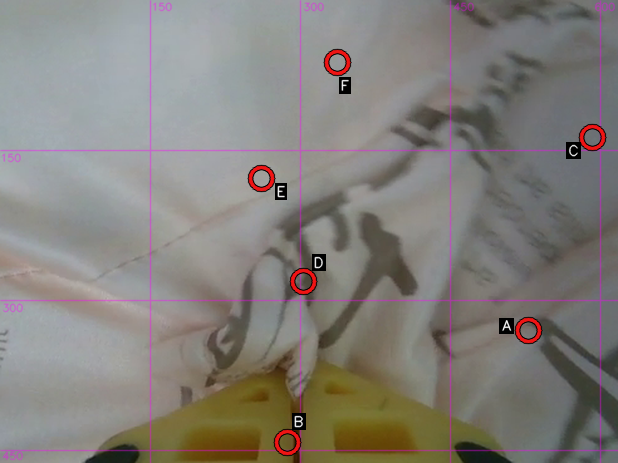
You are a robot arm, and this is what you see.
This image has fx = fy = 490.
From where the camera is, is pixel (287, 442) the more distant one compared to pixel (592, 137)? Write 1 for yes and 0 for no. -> 0
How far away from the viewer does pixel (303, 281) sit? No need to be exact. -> That's 92 mm.
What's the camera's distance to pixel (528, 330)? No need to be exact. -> Around 103 mm.
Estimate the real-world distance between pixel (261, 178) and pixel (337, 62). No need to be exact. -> Roughly 28 mm.
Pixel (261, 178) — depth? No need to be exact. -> 98 mm, roughly.
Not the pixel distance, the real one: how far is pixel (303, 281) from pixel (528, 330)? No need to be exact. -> Best guess: 48 mm.
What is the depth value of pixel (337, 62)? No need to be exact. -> Maybe 98 mm.
